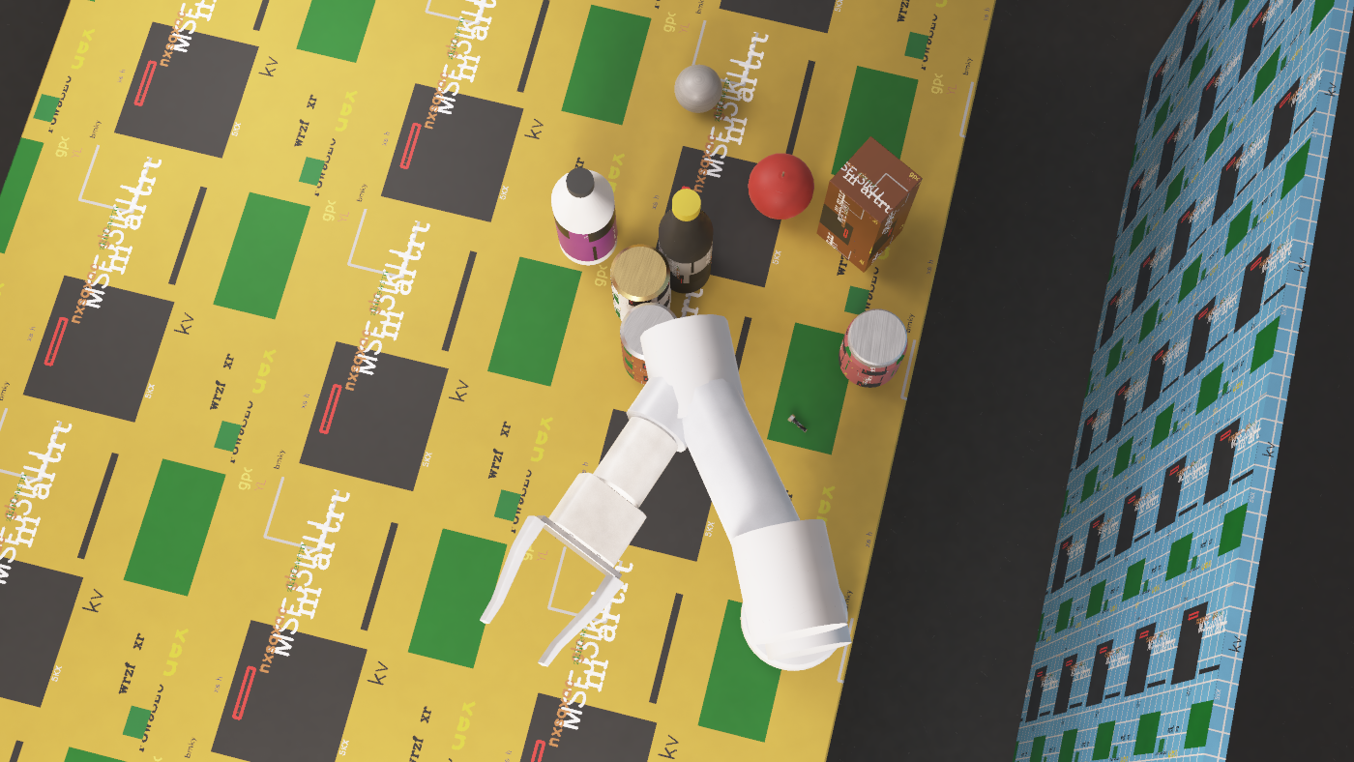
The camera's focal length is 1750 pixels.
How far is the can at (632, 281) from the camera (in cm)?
192.8
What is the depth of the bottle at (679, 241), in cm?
191.5
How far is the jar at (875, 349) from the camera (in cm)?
195.1
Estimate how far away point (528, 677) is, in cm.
194.2
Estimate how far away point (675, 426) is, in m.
1.695
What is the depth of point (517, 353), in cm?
203.0
